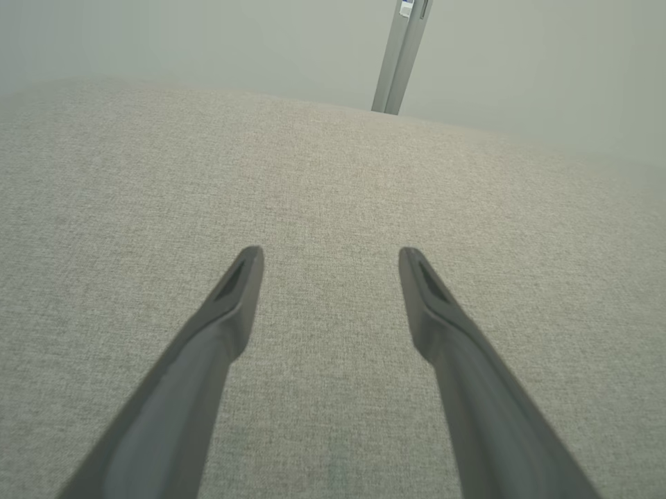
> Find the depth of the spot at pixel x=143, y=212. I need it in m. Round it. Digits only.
0.22
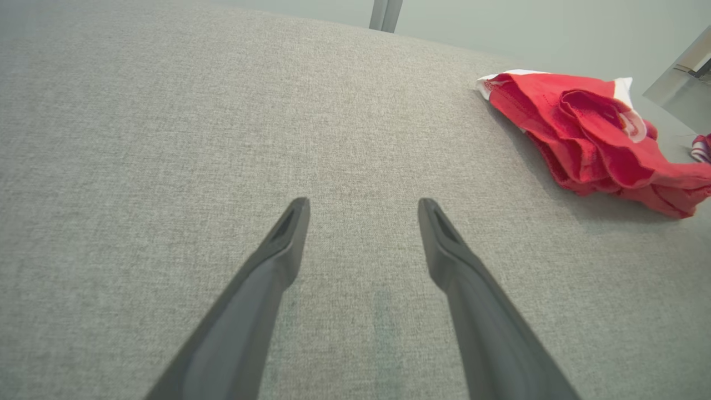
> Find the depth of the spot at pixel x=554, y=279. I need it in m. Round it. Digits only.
0.17
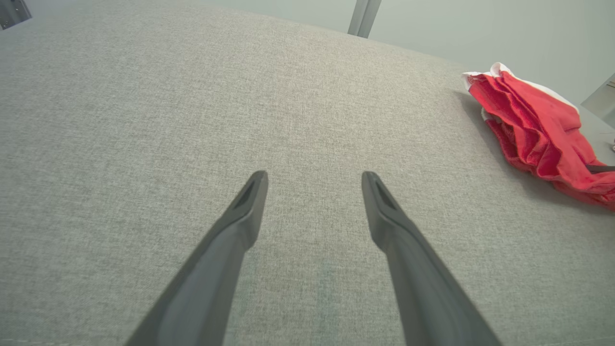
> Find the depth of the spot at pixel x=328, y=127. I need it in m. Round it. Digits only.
0.22
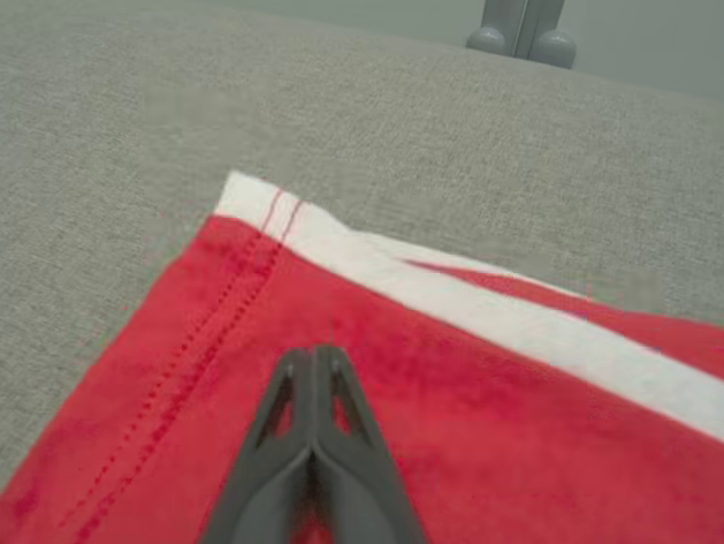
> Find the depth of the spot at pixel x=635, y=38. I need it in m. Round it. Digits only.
0.58
